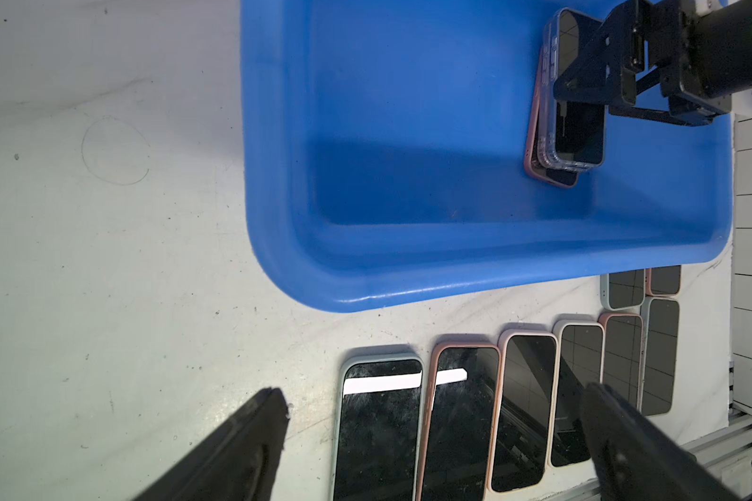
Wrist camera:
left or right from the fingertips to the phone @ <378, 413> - left
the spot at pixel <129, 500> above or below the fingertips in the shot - below
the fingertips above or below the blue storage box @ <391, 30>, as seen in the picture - below
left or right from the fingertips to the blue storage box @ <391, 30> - left
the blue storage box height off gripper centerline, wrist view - up: 10 cm
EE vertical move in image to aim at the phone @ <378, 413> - down
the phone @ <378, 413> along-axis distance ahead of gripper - 11 cm
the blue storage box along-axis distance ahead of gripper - 26 cm
